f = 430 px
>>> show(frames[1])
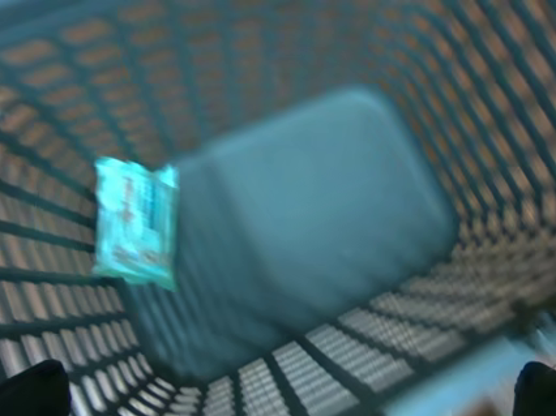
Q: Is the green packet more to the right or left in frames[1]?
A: Left
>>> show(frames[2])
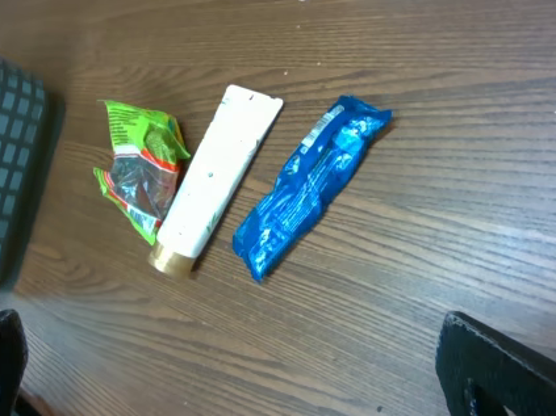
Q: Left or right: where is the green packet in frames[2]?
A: Left
